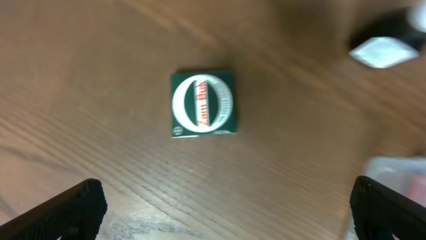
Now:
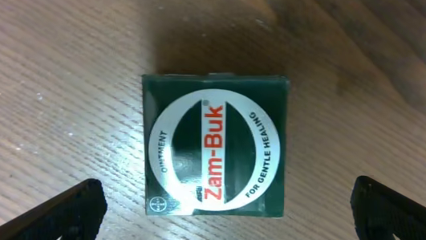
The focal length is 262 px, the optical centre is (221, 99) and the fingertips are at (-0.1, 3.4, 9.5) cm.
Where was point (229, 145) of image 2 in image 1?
[208, 98]
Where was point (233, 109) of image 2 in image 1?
[210, 82]
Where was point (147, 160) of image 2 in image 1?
[172, 109]
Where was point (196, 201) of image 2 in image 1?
[196, 127]
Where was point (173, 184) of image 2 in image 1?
[184, 119]
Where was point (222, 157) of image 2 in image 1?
[206, 103]
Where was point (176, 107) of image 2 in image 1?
[183, 84]
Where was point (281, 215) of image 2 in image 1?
[236, 131]
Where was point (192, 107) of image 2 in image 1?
[191, 83]
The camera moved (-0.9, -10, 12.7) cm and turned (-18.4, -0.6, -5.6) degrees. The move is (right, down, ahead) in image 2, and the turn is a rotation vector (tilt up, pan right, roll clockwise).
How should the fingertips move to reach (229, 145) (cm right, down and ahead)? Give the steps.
Match in image 1: (208, 98)
Lens distortion: small
Corrected for the turn = (208, 98) rotated by (18.4, 0.6, 5.6) degrees = (215, 10)
Parallax in y = 10 − 145 = -135 px
Pixels from centre = 10 − 99 = -89 px
Depth = (focal length × move down − pixels from centre × move ahead) / parallax = (262 × (-10) − (-89) × 12.7) / (-135) = (-2620 − (-1130.3)) / (-135) = -1489.7 / (-135) = 11.0 cm
Right of the camera = (x − centre x) × depth / focal length = (229 − 221) × 11.0 / 262 = 0.3 cm
Down from the camera = (y − centre y) × depth / focal length = (145 − 99) × 11.0 / 262 = 1.9 cm
From the fingertips = (right, down, depth) − fingertips = (0.3, 1.9, 11.0) − (-0.1, 3.4, 9.5) = (0.4, -1.5, 1.5) cm
Between the fingers? no
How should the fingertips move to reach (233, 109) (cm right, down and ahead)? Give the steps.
Match in image 1: (210, 82)
Lens distortion: small
Corrected for the turn = (210, 82) rotated by (18.4, 0.6, 5.6) degrees = (218, -8)
Parallax in y = -8 − 109 = -117 px
Pixels from centre = -8 − 99 = -107 px
Depth = (focal length × move down − pixels from centre × move ahead) / parallax = (262 × (-10) − (-107) × 12.7) / (-117) = (-2620 − (-1358.9)) / (-117) = -1261.1 / (-117) = 10.8 cm
Right of the camera = (x − centre x) × depth / focal length = (233 − 221) × 10.8 / 262 = 0.5 cm
Down from the camera = (y − centre y) × depth / focal length = (109 − 99) × 10.8 / 262 = 0.4 cm
From the fingertips = (right, down, depth) − fingertips = (0.5, 0.4, 10.8) − (-0.1, 3.4, 9.5) = (0.6, -3.0, 1.3) cm
Between the fingers? no
